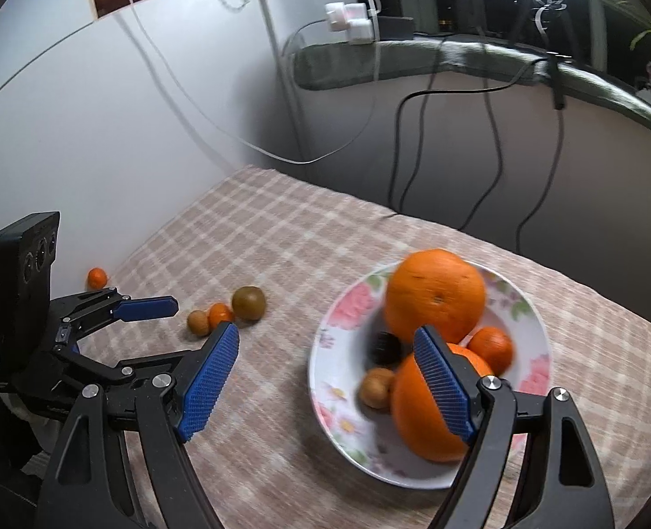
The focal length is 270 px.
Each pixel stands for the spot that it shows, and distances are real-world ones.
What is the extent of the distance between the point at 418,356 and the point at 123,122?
0.468 meters

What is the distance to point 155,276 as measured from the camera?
0.322 meters

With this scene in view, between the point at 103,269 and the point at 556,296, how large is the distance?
2.060 feet

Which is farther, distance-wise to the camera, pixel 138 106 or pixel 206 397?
pixel 138 106

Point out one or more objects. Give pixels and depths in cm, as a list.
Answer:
- dark fruit (386, 346): 18.5 cm
- floral white bowl (348, 307): 20.9 cm
- small tangerine (491, 349): 14.8 cm
- brown fruit (376, 388): 15.9 cm

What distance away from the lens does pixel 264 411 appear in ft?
0.618

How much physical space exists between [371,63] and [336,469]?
0.480 m

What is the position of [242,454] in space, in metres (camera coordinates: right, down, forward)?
(-0.063, 0.147, 0.164)

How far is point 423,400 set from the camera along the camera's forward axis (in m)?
0.121

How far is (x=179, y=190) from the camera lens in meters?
0.417

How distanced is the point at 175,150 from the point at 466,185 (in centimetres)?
47.7

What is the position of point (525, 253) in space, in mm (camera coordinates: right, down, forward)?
(323, -16, 352)

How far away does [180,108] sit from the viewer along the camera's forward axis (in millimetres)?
348

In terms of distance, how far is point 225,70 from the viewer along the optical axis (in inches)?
14.54

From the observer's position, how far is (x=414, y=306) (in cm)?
16.4

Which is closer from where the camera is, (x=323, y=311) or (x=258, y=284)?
(x=323, y=311)

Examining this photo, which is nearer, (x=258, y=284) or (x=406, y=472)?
(x=406, y=472)

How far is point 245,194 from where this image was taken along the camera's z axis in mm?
418
